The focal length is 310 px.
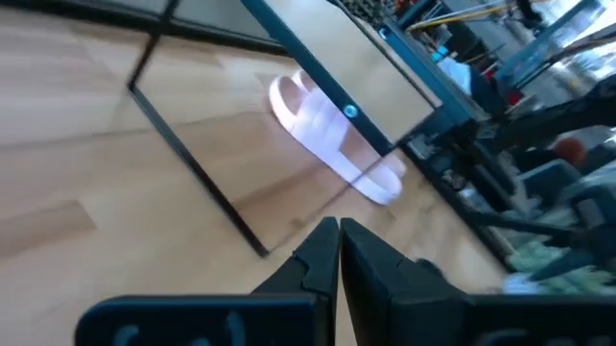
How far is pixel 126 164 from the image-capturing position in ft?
0.799

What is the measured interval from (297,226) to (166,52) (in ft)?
0.861

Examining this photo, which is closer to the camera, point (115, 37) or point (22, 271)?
point (22, 271)

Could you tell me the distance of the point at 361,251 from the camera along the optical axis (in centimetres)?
7.7

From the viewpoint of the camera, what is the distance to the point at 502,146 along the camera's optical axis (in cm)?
63.3

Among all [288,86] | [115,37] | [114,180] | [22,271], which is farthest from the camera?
[288,86]

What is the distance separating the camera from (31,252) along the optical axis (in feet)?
0.558

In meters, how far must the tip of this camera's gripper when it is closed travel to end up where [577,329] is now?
0.077

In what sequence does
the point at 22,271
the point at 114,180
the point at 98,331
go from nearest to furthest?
the point at 98,331 < the point at 22,271 < the point at 114,180

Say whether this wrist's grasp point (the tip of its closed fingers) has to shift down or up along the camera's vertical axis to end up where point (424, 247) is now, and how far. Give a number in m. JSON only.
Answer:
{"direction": "down", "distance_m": 0.089}

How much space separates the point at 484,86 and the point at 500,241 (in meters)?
0.729

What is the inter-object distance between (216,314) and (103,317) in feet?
0.042

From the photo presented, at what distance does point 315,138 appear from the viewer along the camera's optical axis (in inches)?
16.89

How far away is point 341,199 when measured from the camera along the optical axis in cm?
41.1

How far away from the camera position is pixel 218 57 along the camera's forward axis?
439 millimetres

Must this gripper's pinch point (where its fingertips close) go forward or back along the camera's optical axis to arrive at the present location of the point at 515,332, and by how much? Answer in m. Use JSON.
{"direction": "back", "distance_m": 0.074}

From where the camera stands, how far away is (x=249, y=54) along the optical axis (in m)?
0.506

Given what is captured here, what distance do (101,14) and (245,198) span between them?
0.845 feet

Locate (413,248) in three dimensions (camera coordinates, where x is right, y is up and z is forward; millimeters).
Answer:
(145, -103, 440)

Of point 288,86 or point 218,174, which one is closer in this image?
point 218,174

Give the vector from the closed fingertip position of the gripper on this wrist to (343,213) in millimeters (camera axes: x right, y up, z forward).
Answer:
(30, -28, 281)

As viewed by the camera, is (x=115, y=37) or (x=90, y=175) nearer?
(x=90, y=175)

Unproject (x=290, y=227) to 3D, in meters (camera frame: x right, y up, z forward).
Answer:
(-0.021, -0.052, 0.316)

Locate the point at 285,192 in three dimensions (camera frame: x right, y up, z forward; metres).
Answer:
(-0.028, -0.019, 0.349)

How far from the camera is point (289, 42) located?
0.217m

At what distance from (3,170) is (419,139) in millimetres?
719

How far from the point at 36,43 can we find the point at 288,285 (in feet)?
1.104
